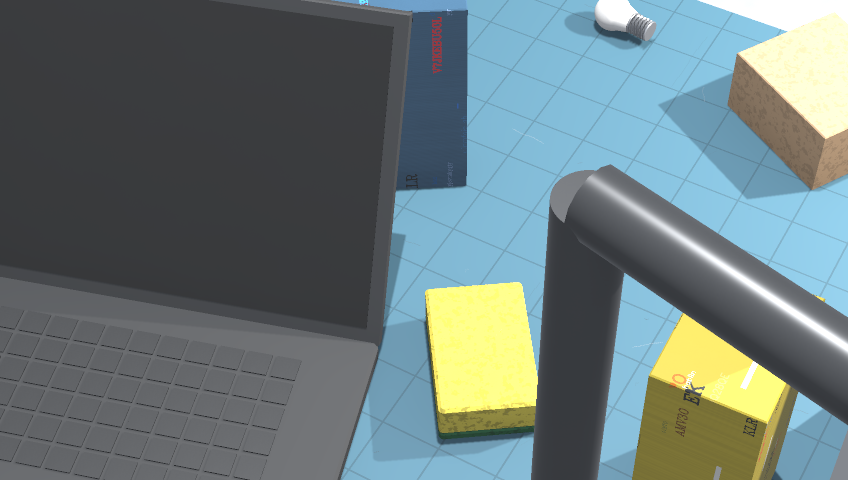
Q: what depth is pixel (185,310) at
Measure in meters. Just the number.
A: 1.009
Q: Is the box at (710,412) farther from the camera than the sponge at (481,360), or is it the other way around?
A: sponge
Q: Need depth of the bulb at (623,19) from the camera. Measure in meters. Just the number.
A: 1.175
Q: Is pixel (423,171) more than 2.3 m from where the picture was taken?
A: no
Q: If you measured straight from the box at (710,412) to pixel (781,20) with a ruler, what would you get, in meters? Just the number.
A: 1.459
Q: Give me the range from the camera to pixel (781,20). Measure in meters. Just the number.
A: 2.134
Q: Give the depth of pixel (215,403) relative to the camera. Measure in meters. Just the number.
A: 0.959
Q: Compute the norm of the vector from pixel (215,403) to the bulb at (623,19). Measure in meters. Just the number.
A: 0.447
